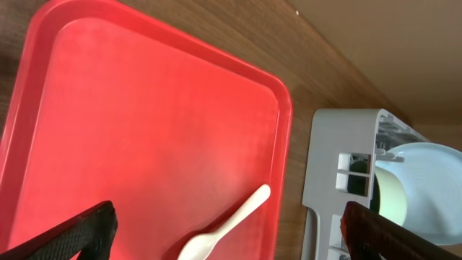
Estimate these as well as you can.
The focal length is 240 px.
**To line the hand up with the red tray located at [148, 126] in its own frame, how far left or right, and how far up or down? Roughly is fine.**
3 in left, then 1 in down.

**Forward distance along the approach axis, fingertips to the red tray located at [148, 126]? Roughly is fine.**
5 in.

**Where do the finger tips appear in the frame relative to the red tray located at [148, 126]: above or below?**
Below.

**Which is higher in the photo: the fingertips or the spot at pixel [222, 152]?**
The spot at pixel [222, 152].

